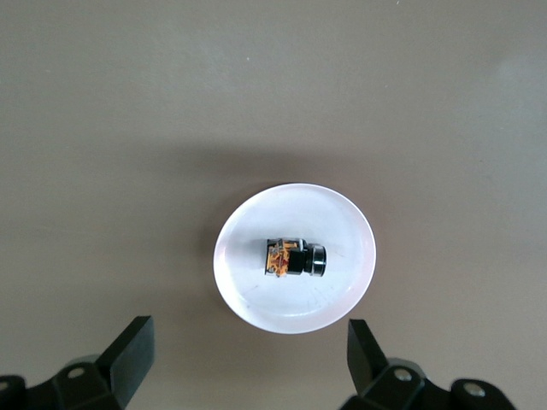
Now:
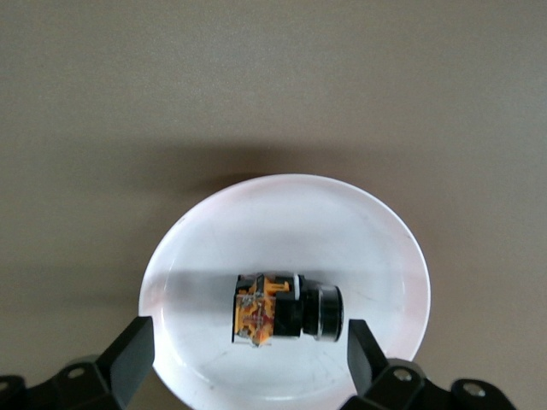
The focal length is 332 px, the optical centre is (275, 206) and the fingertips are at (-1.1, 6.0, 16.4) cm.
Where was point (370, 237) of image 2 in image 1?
[343, 219]
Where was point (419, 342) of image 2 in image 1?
[368, 282]
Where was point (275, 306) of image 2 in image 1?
[289, 254]
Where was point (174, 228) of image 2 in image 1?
[234, 212]
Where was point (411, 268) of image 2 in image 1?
[365, 238]
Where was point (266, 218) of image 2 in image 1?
[284, 206]
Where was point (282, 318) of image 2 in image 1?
[292, 262]
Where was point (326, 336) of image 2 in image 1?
[316, 273]
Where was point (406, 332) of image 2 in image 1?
[362, 277]
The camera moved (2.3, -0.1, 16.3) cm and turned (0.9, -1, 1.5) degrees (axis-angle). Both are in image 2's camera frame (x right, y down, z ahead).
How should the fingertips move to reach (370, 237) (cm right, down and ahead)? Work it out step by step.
Match in image 1: (343, 219)
Lens distortion: small
With the camera's turn undone = (343, 219) rotated by (-0.9, 1, -1.5) degrees = (349, 222)
Parallax in x = 349 − 370 = -21 px
Pixels from centre = 349 − 275 = 74 px
Depth = (focal length × move right − pixels from centre × move ahead) / parallax = (332 × 2.3 − 74 × 16.3) / (-21) = (763.6 − 1206.2) / (-21) = -442.6 / (-21) = 21.1 cm
Right of the camera = (x − centre x) × depth / focal length = (370 − 275) × 21.1 / 332 = 6.0 cm
Down from the camera = (y − centre y) × depth / focal length = (237 − 206) × 21.1 / 332 = 2.0 cm
Offset = (right, down, depth) − fingertips = (6.0, 2.0, 21.1) − (-1.1, 6.0, 16.4) = (7.1, -4.0, 4.7) cm
If I closed now, would that point be between the fingertips? no
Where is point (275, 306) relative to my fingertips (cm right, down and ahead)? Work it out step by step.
Match in image 1: (289, 254)
Lens distortion: small
With the camera's turn undone = (289, 254) rotated by (-0.9, 1, -1.5) degrees = (296, 259)
Parallax in y = 259 − 306 = -47 px
Pixels from centre = 259 − 206 = 53 px
Depth = (focal length × move down − pixels from centre × move ahead) / parallax = (332 × (-0.1) − 53 × 16.3) / (-47) = (-33.2 − 863.9) / (-47) = -897.1 / (-47) = 19.1 cm
Right of the camera = (x − centre x) × depth / focal length = (275 − 275) × 19.1 / 332 = 0.0 cm
Down from the camera = (y − centre y) × depth / focal length = (306 − 206) × 19.1 / 332 = 5.8 cm
Offset = (right, down, depth) − fingertips = (0.0, 5.8, 19.1) − (-1.1, 6.0, 16.4) = (1.1, -0.2, 2.7) cm
If I closed now, would that point be between the fingertips? no
